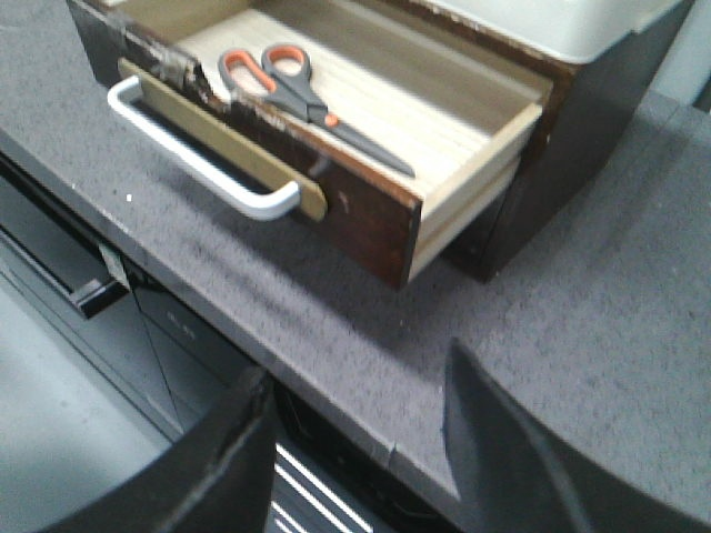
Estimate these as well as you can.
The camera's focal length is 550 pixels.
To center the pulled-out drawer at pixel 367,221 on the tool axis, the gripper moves 0.004 meters right and 0.022 meters down.
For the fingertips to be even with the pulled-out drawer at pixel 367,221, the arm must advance 0.202 meters.
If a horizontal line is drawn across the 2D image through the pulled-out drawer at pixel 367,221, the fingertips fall below it.
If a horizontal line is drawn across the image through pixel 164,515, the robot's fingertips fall above it.
